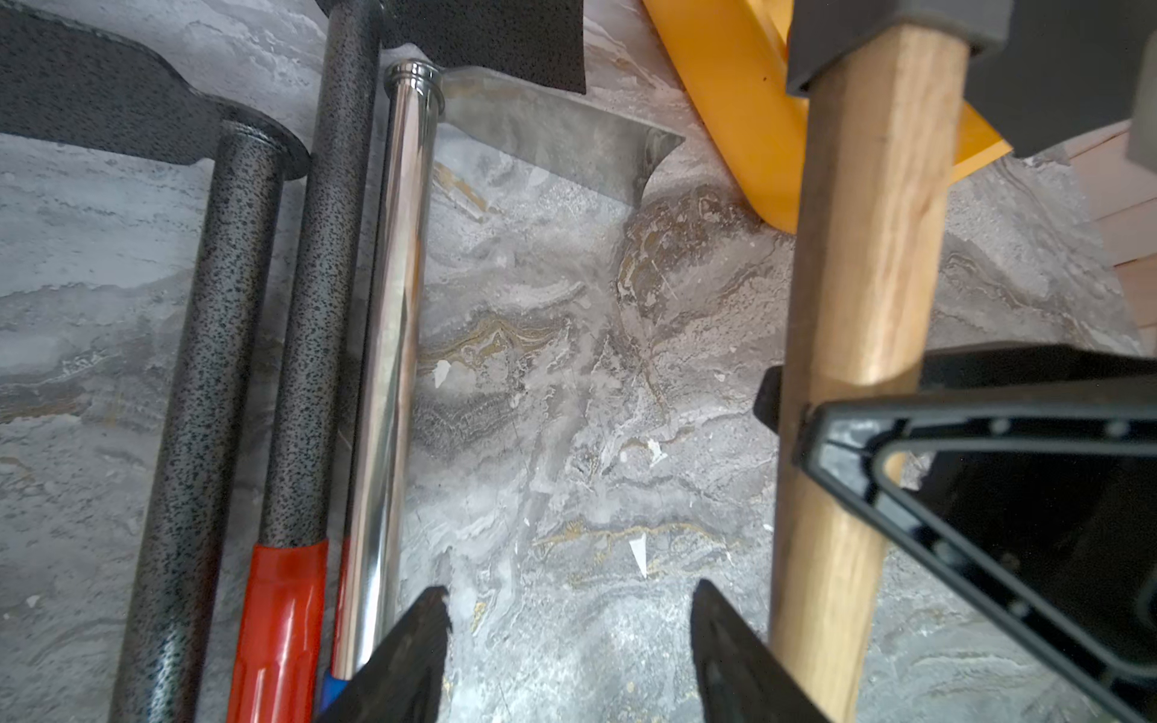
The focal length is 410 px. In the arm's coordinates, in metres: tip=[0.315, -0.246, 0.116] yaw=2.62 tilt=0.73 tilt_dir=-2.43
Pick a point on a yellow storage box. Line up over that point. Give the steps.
Yellow storage box: pixel (739, 94)
Spot straight below the gripper: (508, 532)
Error right in the picture: about 0.111 m
Error up in the picture: about 0.210 m
Picture right, in the arm's axes = (cos(yaw), sin(yaw)) = (cos(2.62), sin(2.62)) = (-0.867, 0.498)
Picture up, in the arm's axes = (-sin(yaw), cos(yaw)) = (-0.498, -0.867)
Move = error right * picture right + error up * picture up = 0.111 * (-0.867, 0.498) + 0.210 * (-0.498, -0.867) = (-0.201, -0.127) m
Target = tip + move = (0.315, -0.246) + (-0.201, -0.127) = (0.114, -0.373) m
Distance to move = sqrt((-0.201)^2 + (-0.127)^2) = 0.238 m
Lined up before moving (within 0.02 m)? 0.238 >= 0.02, so no
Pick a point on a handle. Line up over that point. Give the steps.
Handle: pixel (857, 251)
Spot straight below the gripper: (508, 532)
Error right in the picture: about 0.048 m
Error up in the picture: about 0.068 m
Picture right, in the arm's axes = (cos(yaw), sin(yaw)) = (cos(2.62), sin(2.62)) = (-0.867, 0.498)
Picture up, in the arm's axes = (-sin(yaw), cos(yaw)) = (-0.498, -0.867)
Move = error right * picture right + error up * picture up = 0.048 * (-0.867, 0.498) + 0.068 * (-0.498, -0.867) = (-0.075, -0.035) m
Target = tip + move = (0.315, -0.246) + (-0.075, -0.035) = (0.240, -0.281) m
Distance to move = sqrt((-0.075)^2 + (-0.035)^2) = 0.083 m
Lined up before moving (within 0.02 m)? 0.083 >= 0.02, so no
